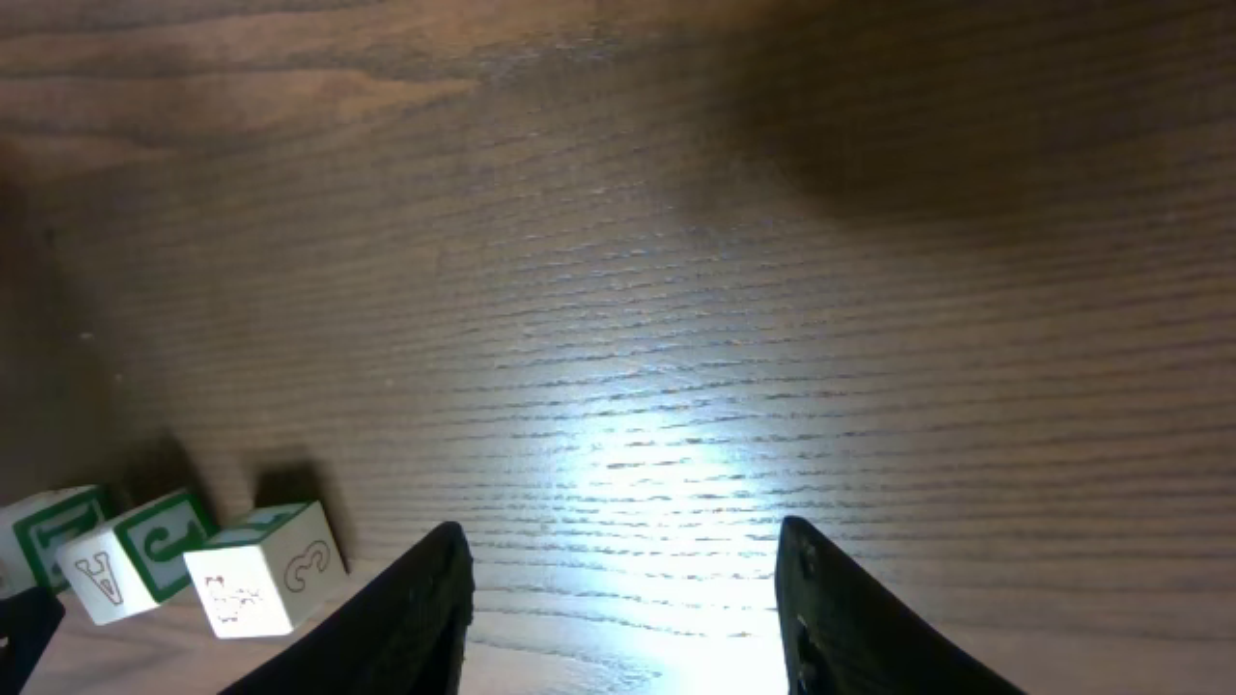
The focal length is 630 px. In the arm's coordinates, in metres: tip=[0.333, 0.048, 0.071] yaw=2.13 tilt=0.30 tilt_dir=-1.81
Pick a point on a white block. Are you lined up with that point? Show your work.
White block: at (53, 514)
Spot straight below the gripper: (676, 408)
Offset right in the image ≈ -0.209 m
Offset up in the image ≈ -0.049 m
Image right, in the arm's axes = (cos(yaw), sin(yaw)) = (cos(2.13), sin(2.13)) = (-0.531, 0.848)
Image up, in the arm's axes = (-sin(yaw), cos(yaw)) = (-0.848, -0.531)
Move = offset right × image right + offset up × image up = -0.209 × (-0.531, 0.848) + (-0.049) × (-0.848, -0.531) = (0.153, -0.151) m
Goal = tip + move = (0.333, 0.048) + (0.153, -0.151) = (0.486, -0.103) m
Distance to move = √(0.153² + (-0.151)²) = 0.215 m
Lined up (within 0.02 m)? 0.215 ≥ 0.02, so no
